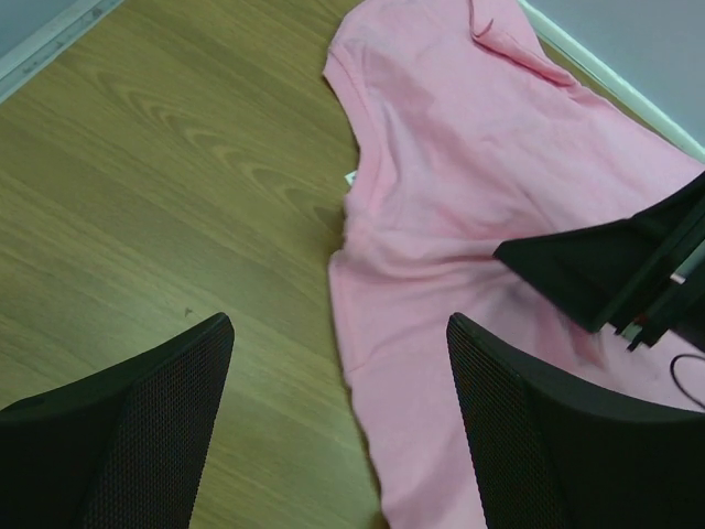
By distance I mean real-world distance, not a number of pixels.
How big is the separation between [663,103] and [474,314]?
37.8 centimetres

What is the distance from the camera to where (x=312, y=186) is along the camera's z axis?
1.018 feet

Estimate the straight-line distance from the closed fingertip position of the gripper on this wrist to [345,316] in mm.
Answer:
140

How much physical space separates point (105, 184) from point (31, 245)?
0.053m

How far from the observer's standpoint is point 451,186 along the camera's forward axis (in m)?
0.344

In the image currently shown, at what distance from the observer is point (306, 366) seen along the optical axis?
0.274 metres

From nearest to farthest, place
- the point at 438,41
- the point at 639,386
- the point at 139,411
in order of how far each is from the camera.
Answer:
the point at 139,411 → the point at 639,386 → the point at 438,41

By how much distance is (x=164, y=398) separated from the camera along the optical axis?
99 mm

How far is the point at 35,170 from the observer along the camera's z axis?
10.00 inches

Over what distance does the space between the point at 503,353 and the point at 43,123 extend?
29.9cm

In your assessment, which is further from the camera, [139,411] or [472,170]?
[472,170]

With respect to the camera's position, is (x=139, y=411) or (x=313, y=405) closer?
(x=139, y=411)

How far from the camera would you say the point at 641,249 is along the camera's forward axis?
8.77 inches

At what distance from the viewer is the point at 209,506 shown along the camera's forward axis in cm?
23.5

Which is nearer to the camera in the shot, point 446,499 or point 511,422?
point 511,422

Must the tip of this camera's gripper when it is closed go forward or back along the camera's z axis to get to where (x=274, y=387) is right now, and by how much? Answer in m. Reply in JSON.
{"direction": "forward", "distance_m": 0.115}

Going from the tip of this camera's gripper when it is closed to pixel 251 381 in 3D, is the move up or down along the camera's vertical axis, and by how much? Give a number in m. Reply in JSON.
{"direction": "down", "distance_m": 0.049}

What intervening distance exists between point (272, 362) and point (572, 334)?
0.239m

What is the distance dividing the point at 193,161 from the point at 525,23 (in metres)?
0.359

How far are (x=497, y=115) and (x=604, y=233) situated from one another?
0.634 ft

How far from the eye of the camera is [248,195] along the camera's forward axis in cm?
29.3

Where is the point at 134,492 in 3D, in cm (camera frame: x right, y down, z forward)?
(-4.5, 4.5, 8.6)

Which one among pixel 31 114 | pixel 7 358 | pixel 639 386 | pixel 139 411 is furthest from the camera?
pixel 639 386

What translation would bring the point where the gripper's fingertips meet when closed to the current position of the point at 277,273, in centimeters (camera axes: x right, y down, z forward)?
(-4.5, -1.6, 13.5)

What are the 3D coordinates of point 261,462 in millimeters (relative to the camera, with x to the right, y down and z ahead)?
(-55, 112, 250)

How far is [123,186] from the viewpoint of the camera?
268 mm

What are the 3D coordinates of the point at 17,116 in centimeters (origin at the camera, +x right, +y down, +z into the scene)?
(-20.6, -9.3, 25.9)
